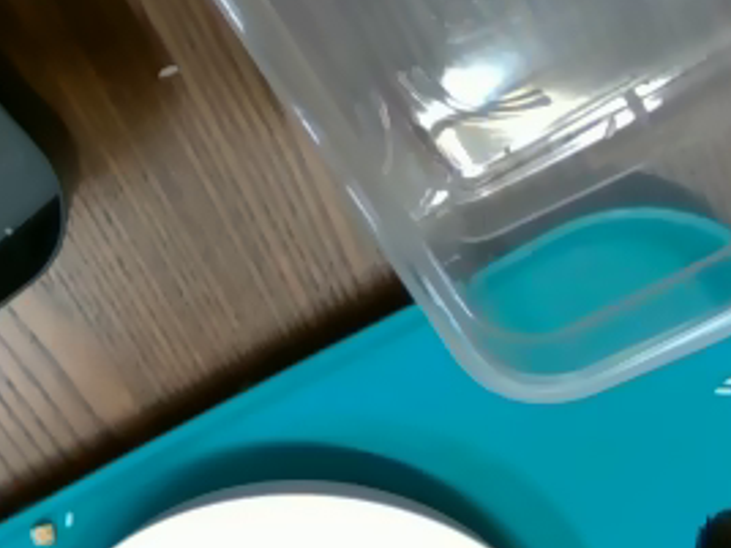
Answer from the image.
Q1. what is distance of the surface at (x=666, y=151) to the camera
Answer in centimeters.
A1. 25.7

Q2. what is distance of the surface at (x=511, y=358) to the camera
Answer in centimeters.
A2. 16.7

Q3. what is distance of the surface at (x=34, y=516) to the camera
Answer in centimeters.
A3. 28.8

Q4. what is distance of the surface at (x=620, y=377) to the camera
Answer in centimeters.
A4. 16.8

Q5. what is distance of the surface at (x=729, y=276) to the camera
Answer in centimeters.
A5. 26.7

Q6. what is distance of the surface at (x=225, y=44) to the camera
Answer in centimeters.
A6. 24.3

